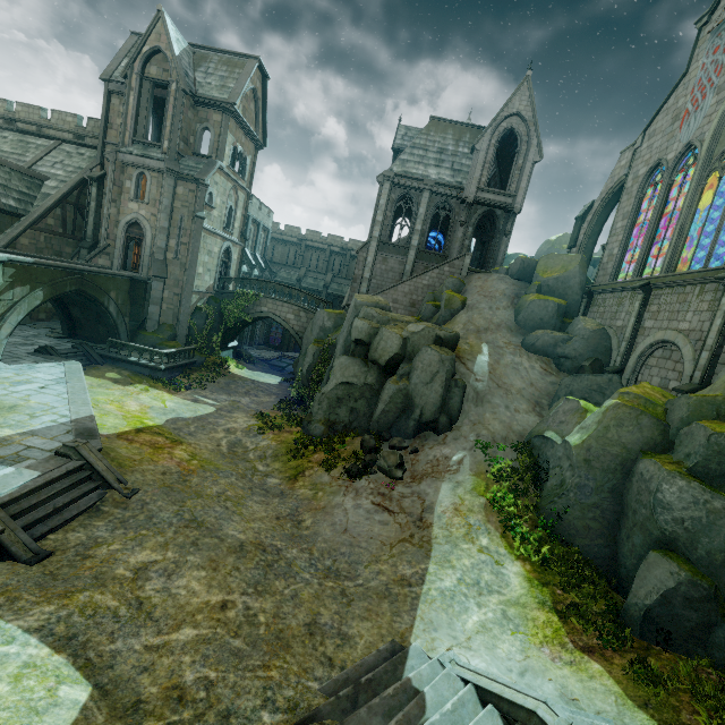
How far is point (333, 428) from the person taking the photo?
18750 mm

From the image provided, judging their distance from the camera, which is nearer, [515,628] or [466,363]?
[515,628]

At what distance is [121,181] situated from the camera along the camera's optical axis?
25.2 m

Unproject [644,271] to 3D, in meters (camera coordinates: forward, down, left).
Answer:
(19.66, -4.94, -15.26)

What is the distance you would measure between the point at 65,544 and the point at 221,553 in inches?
142

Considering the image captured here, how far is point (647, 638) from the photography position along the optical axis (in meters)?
8.66

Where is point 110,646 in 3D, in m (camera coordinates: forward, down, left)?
(6.72, 5.26, 4.67)

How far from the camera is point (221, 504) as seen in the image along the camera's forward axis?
12.0 metres

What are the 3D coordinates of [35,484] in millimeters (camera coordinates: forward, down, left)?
(9328, 3134, 8410)

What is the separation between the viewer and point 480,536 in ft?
38.8

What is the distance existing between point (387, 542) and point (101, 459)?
366 inches

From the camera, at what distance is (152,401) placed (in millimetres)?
19484

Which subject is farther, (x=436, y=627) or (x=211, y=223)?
(x=211, y=223)

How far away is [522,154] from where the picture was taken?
2831 cm

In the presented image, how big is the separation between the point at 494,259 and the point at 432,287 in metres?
6.36

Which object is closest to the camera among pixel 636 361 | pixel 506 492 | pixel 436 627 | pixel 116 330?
pixel 436 627

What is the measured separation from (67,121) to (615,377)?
41.5m

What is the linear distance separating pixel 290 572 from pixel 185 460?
6.69 metres

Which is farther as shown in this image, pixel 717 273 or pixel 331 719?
pixel 717 273

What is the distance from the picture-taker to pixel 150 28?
23.6 meters

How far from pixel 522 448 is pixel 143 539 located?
44.9 ft

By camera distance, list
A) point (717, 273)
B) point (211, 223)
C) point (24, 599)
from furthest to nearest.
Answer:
point (211, 223), point (717, 273), point (24, 599)

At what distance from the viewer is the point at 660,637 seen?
28.0 ft
